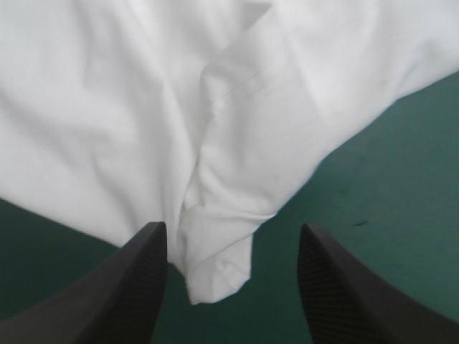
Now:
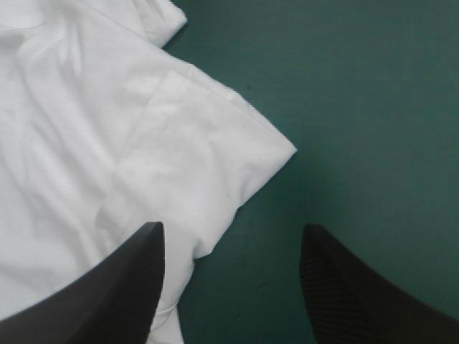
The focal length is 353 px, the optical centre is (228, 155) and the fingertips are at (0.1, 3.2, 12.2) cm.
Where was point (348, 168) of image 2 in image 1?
out of view
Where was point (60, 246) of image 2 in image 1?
[119, 104]
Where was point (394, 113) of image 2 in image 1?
out of view
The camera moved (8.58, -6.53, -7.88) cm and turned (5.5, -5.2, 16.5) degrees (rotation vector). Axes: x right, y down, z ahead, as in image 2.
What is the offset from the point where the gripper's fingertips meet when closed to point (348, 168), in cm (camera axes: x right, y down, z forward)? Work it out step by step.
In image 1: out of view, so can't triangulate
Depth ≈ 26.8 cm
Right of the camera = (x − centre x) × depth / focal length = (348 − 228) × 26.8 / 353 = 9.1 cm
Down from the camera = (y − centre y) × depth / focal length = (168 − 155) × 26.8 / 353 = 1.0 cm
From the fingertips = (right, down, depth) − fingertips = (9.1, 1.0, 26.8) − (0.1, 3.2, 12.2) = (9.0, -2.2, 14.6) cm
If I closed now, would that point be between the fingertips? no
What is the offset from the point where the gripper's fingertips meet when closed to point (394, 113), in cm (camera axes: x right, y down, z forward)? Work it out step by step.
In image 1: out of view, so can't triangulate
Depth ≈ 26.3 cm
Right of the camera ≈ 12.2 cm
Down from the camera ≈ -3.1 cm
From the fingertips = (right, down, depth) − fingertips = (12.2, -3.1, 26.3) − (0.1, 3.2, 12.2) = (12.1, -6.3, 14.1) cm
If I closed now, would that point be between the fingertips? no
